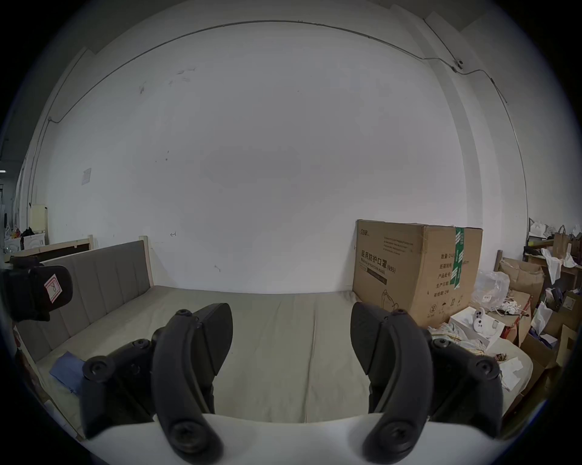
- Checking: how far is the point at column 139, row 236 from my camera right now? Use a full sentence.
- Seen from the camera, the point at column 139, row 236 lies at a depth of 96 cm.
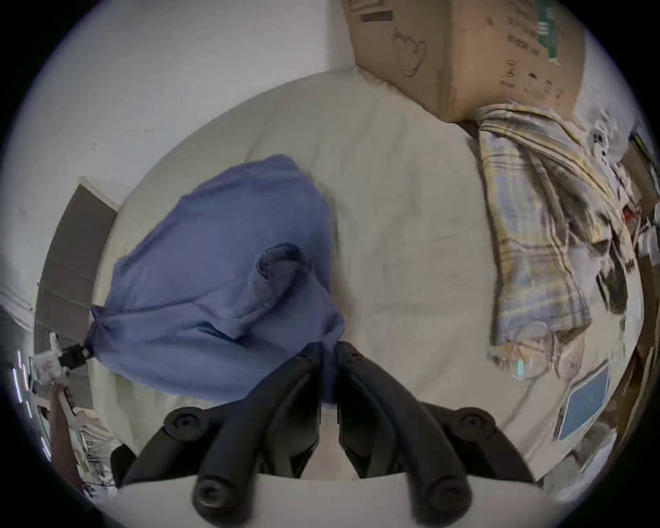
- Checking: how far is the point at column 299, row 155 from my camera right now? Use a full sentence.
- Seen from the camera, the point at column 299, row 155 lies at a depth of 28 cm.
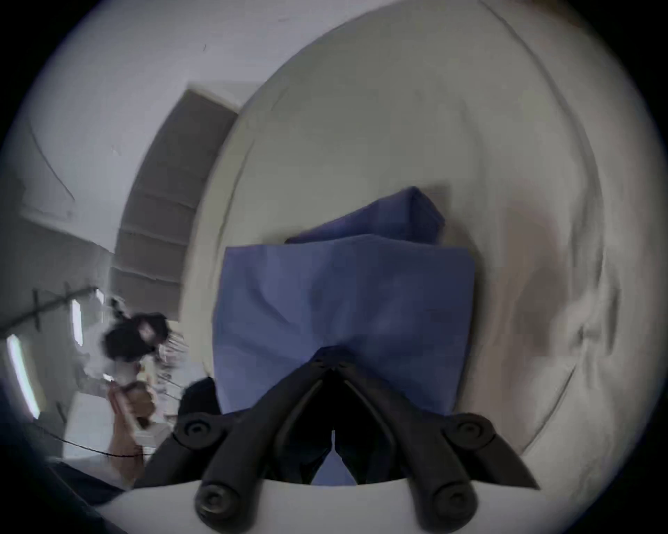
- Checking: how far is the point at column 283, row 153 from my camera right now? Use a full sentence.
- Seen from the camera, the point at column 283, row 153 lies at a depth of 22 cm.
